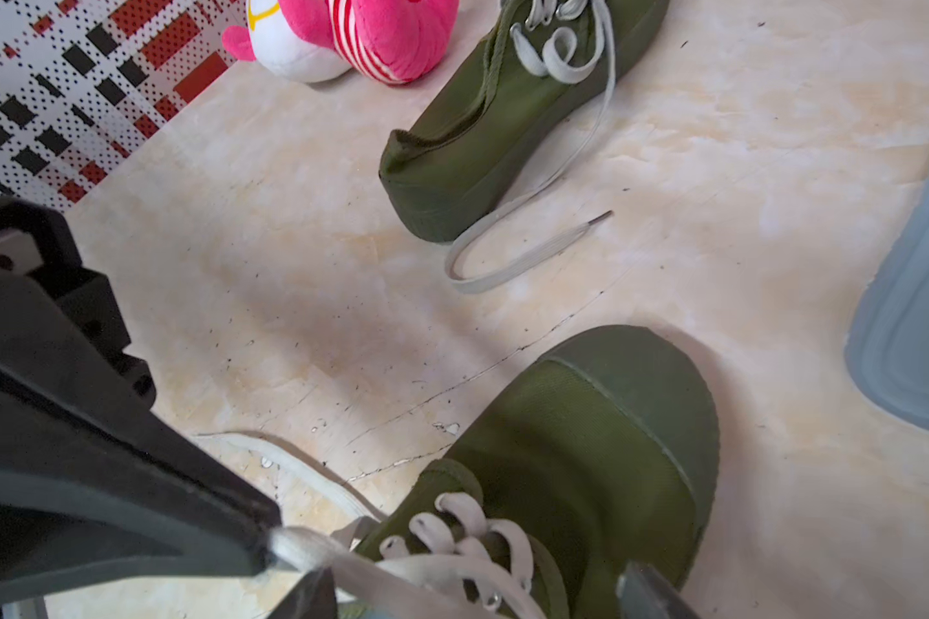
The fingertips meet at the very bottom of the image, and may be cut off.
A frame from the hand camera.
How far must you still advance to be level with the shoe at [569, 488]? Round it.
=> Approx. 7 centimetres.
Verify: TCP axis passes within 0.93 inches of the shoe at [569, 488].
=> No.
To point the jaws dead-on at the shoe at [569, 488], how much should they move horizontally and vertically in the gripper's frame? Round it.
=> Right 4 centimetres, then down 3 centimetres.
